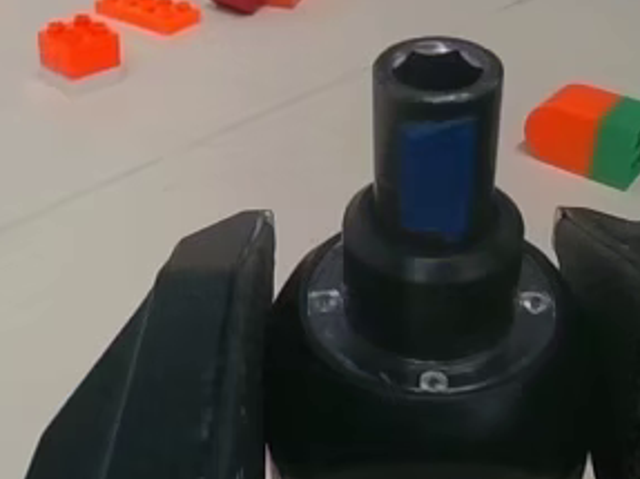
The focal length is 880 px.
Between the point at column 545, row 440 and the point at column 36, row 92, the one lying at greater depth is the point at column 36, row 92.
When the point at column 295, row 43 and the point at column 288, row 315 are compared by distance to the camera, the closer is the point at column 288, row 315.
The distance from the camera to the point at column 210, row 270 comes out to 78 mm.
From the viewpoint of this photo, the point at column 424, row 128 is 71 mm away.
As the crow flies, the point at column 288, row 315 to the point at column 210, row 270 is 11 mm.
